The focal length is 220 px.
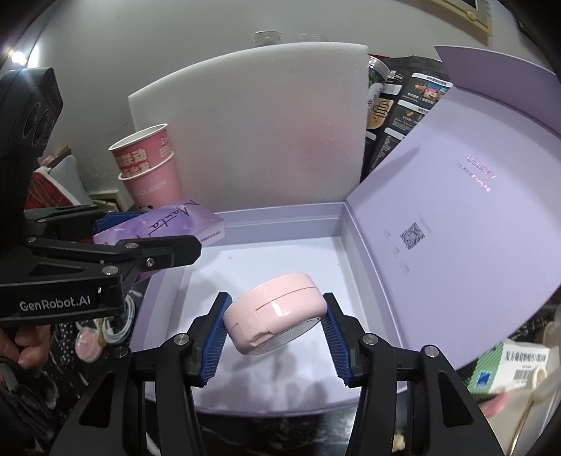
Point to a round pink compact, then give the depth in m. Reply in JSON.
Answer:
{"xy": [274, 312], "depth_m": 0.077}

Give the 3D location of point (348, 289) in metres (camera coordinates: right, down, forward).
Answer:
(0.081, 0.057, 0.230)

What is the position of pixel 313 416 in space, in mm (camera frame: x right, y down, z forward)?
(32, 152, 138)

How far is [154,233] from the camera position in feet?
0.413

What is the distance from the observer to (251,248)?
0.293 m

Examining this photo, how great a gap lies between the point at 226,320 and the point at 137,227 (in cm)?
9.7

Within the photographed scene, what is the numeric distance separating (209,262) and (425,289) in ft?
0.822

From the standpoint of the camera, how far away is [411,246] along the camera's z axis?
153mm

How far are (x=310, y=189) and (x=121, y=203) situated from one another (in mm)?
946

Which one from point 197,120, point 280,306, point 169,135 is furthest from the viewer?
point 169,135

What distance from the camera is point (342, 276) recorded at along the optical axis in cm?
24.5

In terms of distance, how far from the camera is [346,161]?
0.226 meters

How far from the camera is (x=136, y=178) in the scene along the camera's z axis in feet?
0.728

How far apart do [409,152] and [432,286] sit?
148mm

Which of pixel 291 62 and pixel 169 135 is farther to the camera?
pixel 169 135

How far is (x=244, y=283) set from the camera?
251 mm

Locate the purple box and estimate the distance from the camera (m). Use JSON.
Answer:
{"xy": [165, 225], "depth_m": 0.134}

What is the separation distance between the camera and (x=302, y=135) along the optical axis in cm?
21.6

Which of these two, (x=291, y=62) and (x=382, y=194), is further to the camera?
(x=382, y=194)
